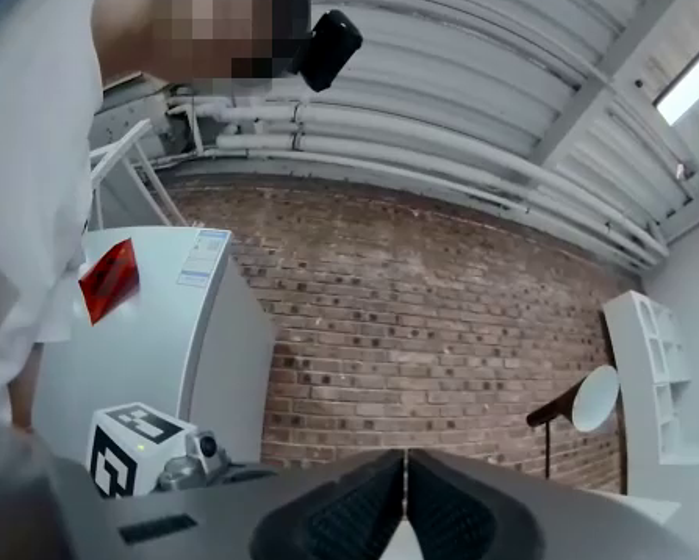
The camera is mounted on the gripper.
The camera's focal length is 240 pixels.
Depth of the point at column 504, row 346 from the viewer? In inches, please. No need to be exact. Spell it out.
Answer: Forty inches.
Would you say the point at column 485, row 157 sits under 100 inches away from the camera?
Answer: Yes.
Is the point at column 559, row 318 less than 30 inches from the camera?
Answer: No.
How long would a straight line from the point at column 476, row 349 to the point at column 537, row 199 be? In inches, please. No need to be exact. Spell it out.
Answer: Forty-six inches.
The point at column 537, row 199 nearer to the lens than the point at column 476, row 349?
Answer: No.
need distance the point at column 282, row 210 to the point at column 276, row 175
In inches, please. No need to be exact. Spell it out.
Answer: Fourteen inches.
